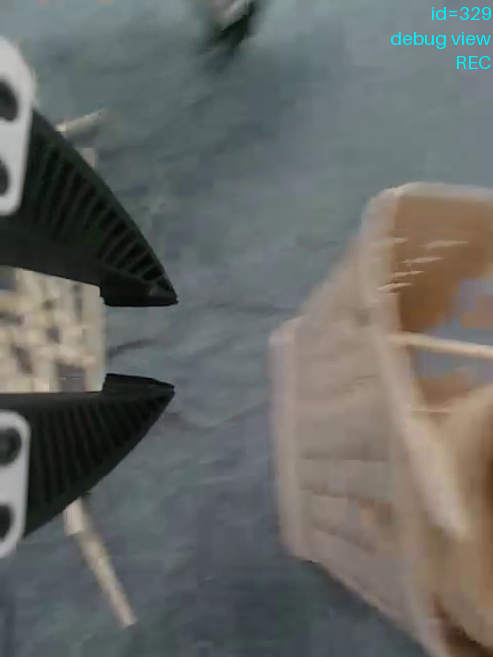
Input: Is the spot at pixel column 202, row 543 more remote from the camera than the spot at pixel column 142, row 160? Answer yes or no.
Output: No.
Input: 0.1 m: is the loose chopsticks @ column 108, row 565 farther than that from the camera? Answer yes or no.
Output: Yes.
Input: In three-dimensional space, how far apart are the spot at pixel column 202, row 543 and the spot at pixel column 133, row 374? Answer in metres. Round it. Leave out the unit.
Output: 0.11
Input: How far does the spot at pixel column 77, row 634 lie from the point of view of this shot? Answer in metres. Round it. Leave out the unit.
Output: 0.24
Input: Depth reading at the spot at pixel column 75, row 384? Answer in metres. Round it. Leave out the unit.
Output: 0.28
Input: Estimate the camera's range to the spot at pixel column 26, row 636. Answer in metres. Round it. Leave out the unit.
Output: 0.24
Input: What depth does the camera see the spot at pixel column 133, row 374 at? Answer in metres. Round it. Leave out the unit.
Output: 0.29
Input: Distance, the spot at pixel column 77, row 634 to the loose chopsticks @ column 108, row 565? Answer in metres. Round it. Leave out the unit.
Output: 0.04
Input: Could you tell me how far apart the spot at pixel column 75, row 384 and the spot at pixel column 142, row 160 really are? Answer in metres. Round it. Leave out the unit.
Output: 0.16
